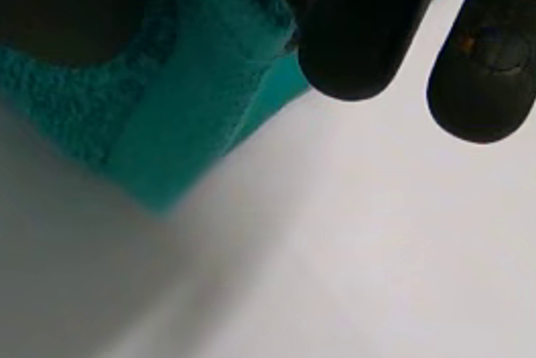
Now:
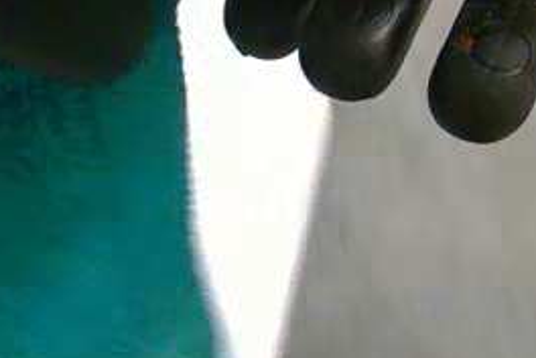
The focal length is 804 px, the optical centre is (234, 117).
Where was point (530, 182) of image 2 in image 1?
out of view
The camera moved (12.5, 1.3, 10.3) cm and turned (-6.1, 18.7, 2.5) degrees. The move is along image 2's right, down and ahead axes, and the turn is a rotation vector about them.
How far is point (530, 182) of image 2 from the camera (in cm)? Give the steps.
Match in image 1: out of view, so can't triangulate
Estimated depth ~ 69.0 cm
